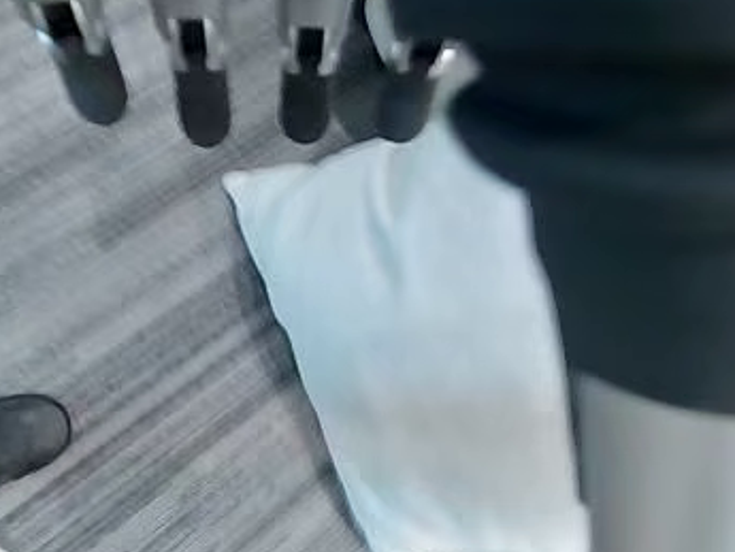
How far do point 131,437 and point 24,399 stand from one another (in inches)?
3.76

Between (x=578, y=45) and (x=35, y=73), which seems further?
(x=35, y=73)

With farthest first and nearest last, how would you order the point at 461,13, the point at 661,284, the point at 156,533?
the point at 156,533
the point at 661,284
the point at 461,13

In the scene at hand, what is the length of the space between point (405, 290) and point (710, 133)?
0.438m

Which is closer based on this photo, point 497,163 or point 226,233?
point 497,163

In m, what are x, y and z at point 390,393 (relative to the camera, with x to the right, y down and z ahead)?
(0.019, 0.097, 0.551)

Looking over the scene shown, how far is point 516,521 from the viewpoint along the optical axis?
51.3 cm

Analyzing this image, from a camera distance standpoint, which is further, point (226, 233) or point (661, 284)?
point (226, 233)

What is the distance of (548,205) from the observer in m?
0.099

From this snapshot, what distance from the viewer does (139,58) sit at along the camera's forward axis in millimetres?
617

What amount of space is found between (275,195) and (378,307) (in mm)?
150

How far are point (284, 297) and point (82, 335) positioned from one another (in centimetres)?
18.4

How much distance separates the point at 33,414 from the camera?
1.681 ft

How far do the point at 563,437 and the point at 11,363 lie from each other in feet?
1.431

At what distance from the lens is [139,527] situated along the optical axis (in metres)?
0.546

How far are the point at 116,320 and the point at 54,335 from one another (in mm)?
54

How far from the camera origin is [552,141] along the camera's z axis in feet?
0.300

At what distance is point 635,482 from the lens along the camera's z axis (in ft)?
0.413

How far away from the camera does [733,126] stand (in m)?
0.081

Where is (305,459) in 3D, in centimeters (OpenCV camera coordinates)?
(-5.8, 17.3, 61.2)

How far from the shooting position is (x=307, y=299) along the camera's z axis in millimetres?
590

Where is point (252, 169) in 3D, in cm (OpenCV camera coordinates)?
(-11.2, -10.2, 64.8)

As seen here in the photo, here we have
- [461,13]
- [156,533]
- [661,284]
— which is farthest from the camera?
[156,533]
